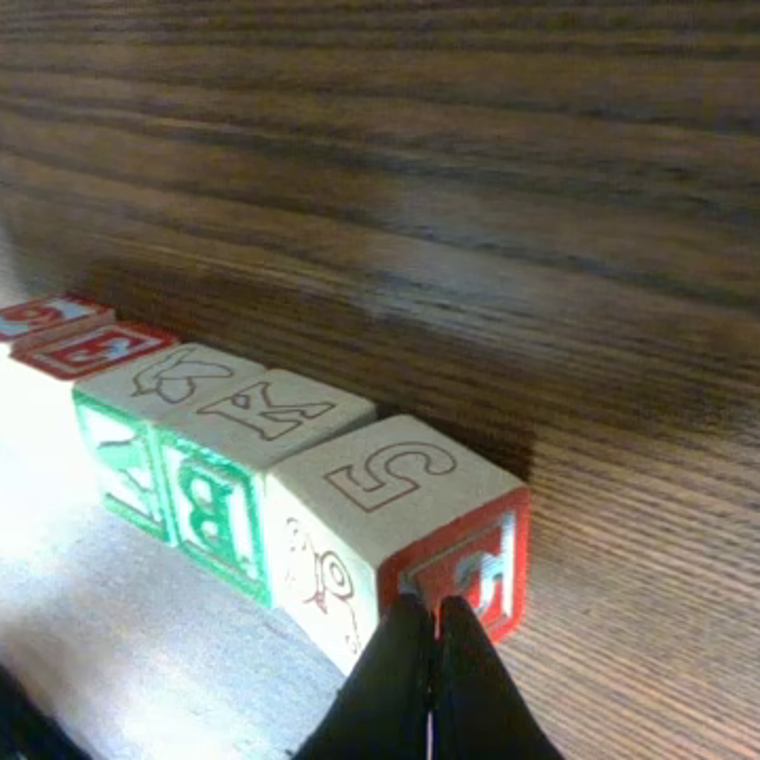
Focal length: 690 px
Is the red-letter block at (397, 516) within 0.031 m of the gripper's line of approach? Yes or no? Yes
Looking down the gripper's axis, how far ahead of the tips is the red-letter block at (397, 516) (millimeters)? Looks like 9 mm.
